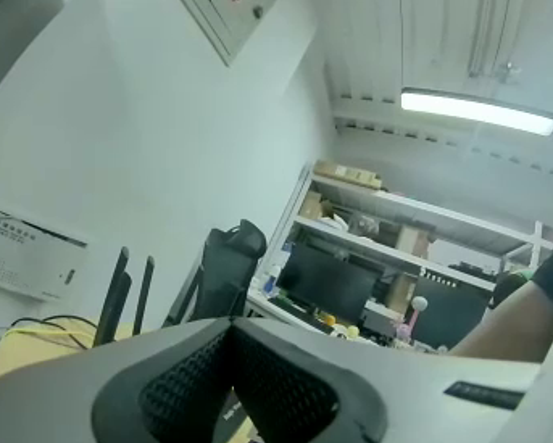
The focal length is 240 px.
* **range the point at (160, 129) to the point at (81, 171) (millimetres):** 274
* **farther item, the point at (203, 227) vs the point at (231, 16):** point at (203, 227)
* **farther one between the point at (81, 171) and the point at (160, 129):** point at (160, 129)
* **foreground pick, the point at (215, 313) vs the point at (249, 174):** point at (215, 313)
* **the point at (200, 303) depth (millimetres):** 1034
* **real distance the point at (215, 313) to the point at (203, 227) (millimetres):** 456
